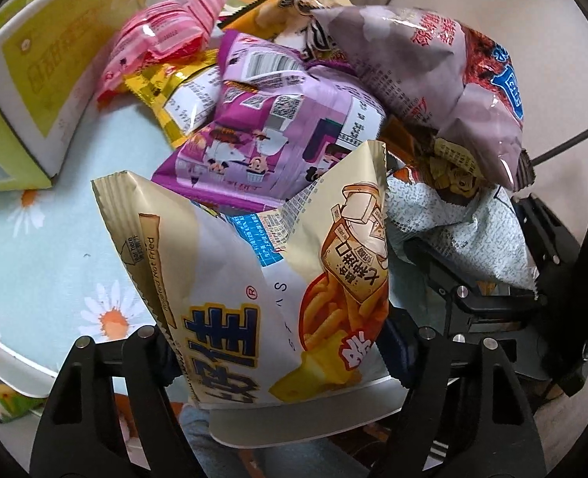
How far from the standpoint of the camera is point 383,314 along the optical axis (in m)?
0.08

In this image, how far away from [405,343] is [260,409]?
3.13 inches

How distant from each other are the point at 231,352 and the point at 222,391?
2.3 cm

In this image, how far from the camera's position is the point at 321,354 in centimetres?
7.5

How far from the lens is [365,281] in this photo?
0.07m

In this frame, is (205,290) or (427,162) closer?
(205,290)

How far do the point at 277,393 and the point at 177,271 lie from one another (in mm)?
56

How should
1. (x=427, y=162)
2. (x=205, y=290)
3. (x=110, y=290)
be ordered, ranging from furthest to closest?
(x=427, y=162)
(x=110, y=290)
(x=205, y=290)

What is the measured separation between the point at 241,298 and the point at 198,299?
0.040 ft

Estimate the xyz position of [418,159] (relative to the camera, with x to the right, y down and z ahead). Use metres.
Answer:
(0.083, -0.051, 0.138)

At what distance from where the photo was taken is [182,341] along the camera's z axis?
6.4 centimetres

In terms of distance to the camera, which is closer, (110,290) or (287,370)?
(287,370)

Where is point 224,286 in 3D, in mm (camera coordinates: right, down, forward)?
(-19, 13, 64)

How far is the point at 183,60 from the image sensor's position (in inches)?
5.59

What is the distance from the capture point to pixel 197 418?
8.9cm

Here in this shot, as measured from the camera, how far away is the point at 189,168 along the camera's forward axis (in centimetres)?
12.1

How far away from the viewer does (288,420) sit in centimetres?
10.1

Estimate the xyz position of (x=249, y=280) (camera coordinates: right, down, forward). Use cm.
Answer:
(-1.3, 1.2, 6.8)

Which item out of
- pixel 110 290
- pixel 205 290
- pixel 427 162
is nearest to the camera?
pixel 205 290

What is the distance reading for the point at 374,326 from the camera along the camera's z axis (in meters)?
0.08

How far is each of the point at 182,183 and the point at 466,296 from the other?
0.16 m

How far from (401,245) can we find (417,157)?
0.06 meters

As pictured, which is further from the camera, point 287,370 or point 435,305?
point 435,305
